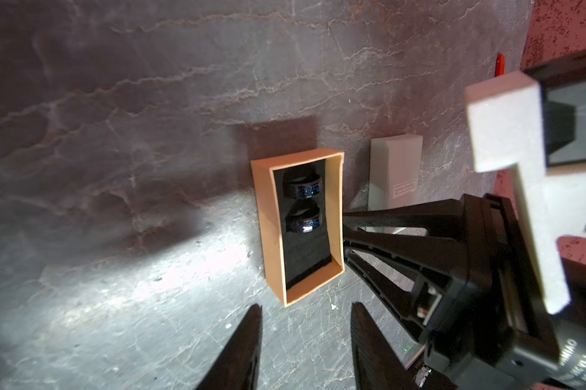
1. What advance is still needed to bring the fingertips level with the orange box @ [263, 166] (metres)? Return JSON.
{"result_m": 0.045}
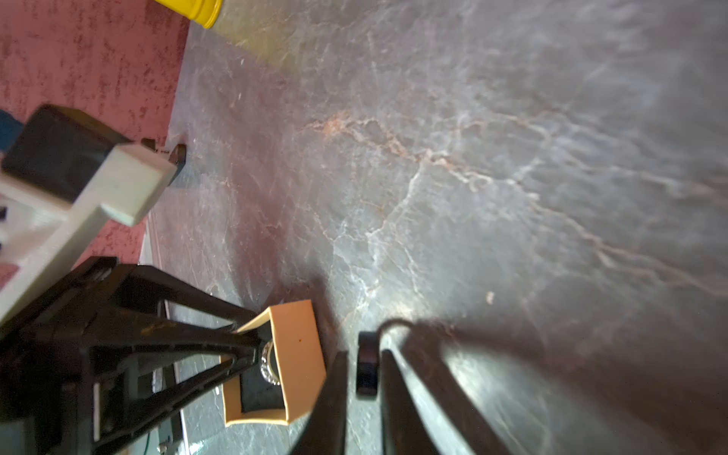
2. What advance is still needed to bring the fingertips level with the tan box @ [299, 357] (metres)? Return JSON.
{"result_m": 0.023}
